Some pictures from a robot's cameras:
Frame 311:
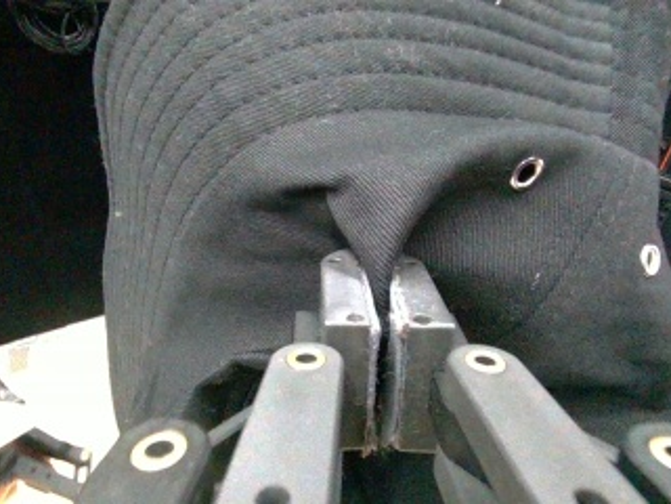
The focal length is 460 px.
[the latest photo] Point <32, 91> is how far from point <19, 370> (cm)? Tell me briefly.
They're about 66.5 cm apart.
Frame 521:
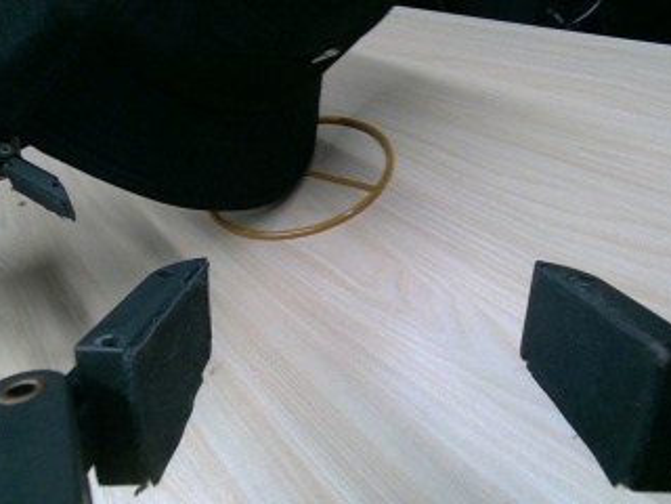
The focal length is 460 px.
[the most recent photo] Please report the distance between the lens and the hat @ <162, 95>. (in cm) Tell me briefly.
I'd say 25.5 cm.
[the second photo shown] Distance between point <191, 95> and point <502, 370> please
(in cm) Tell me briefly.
Looks like 22.2 cm.
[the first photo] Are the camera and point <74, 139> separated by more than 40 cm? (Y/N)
Y.
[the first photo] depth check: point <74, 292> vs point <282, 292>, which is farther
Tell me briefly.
Looks like point <74, 292>.
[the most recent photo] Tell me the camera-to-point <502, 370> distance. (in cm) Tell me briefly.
23.0 cm, roughly.
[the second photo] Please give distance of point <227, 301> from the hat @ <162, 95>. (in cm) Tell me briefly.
Close to 13.1 cm.
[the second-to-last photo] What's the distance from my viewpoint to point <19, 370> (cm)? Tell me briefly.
It's roughly 52.0 cm from the lens.
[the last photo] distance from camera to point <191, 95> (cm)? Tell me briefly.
25.4 cm, roughly.
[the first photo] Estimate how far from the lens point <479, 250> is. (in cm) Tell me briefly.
About 11.9 cm from the camera.
